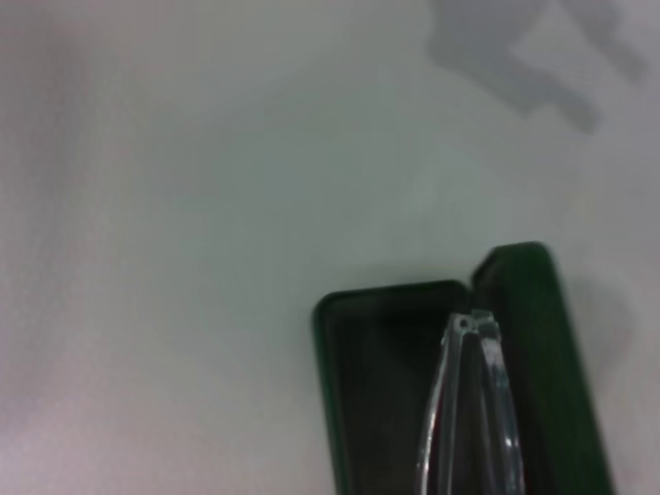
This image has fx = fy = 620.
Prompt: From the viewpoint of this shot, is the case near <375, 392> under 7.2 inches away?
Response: No

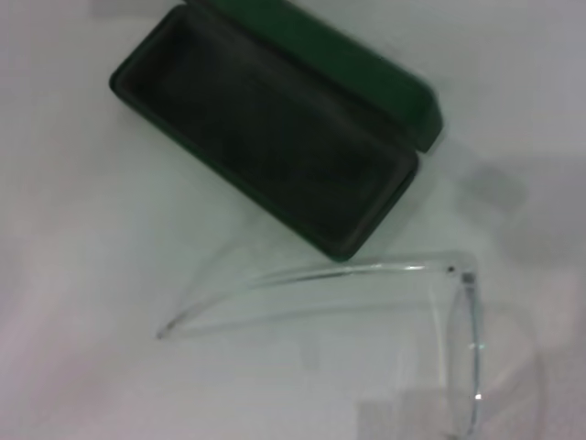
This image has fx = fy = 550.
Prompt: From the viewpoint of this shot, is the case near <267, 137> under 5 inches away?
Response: No

